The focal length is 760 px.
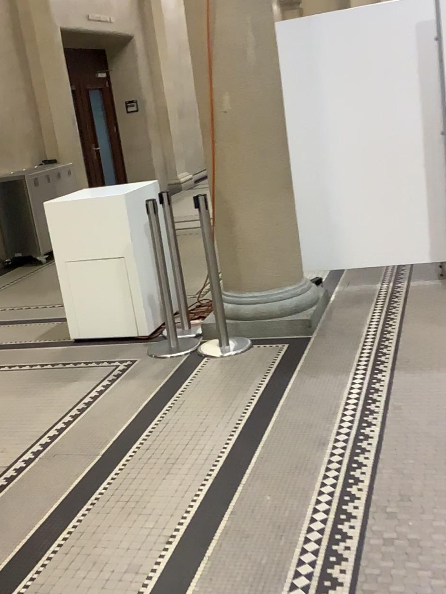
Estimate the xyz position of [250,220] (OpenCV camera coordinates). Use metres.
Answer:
(0.17, -0.47, 4.69)

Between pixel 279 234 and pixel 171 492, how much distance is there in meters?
2.13

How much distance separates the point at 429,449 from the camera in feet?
10.3

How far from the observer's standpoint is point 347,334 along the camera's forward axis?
4.63 m

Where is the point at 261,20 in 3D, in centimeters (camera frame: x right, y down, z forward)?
(23, -165, 450)

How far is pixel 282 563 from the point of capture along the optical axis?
8.25 feet

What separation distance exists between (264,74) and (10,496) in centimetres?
279

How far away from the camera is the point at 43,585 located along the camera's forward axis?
101 inches

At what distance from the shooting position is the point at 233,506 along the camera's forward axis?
114 inches

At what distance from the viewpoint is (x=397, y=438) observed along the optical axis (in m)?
3.25

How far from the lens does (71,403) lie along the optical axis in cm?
412

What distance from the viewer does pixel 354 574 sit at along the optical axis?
2406mm

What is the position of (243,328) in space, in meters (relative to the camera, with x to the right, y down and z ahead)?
(0.13, 0.20, 4.92)

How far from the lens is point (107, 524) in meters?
2.88
